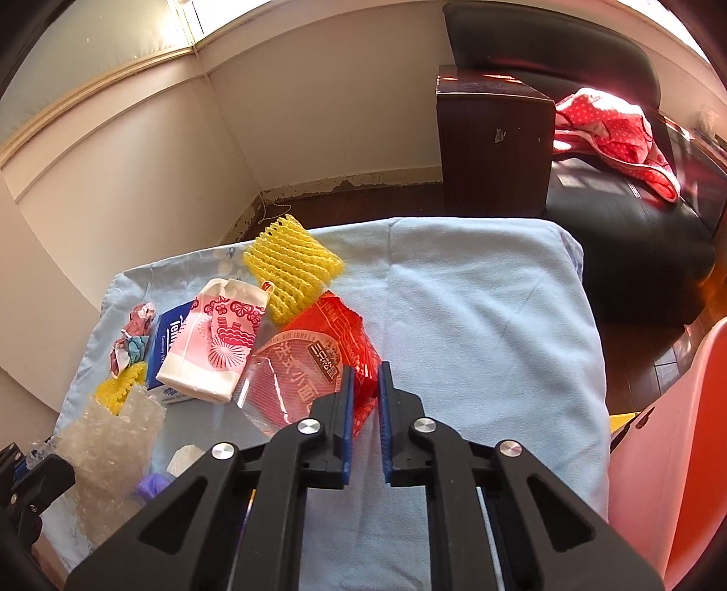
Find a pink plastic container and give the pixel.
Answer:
(673, 432)

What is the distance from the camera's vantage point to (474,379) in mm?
136

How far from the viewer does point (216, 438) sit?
0.477ft

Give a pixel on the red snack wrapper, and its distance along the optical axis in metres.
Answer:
(309, 355), 0.133 metres

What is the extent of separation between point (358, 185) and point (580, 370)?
50.19 inches

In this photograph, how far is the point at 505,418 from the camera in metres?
0.118

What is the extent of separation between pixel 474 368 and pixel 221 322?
152 millimetres

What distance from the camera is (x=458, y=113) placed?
31.8 cm

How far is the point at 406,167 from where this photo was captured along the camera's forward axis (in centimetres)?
112.9

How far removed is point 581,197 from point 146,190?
48.42 inches

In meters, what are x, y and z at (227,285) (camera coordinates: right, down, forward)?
(-0.091, -0.010, 0.170)

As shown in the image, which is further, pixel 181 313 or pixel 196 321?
pixel 181 313

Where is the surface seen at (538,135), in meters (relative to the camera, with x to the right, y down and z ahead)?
(0.254, -0.239, 0.298)

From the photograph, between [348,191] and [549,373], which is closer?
[549,373]

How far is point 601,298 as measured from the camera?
444 mm

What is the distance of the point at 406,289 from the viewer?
0.182 metres

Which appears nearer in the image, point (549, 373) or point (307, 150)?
point (549, 373)

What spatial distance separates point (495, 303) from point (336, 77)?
110.0 centimetres

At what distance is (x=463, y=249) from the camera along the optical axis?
184 millimetres
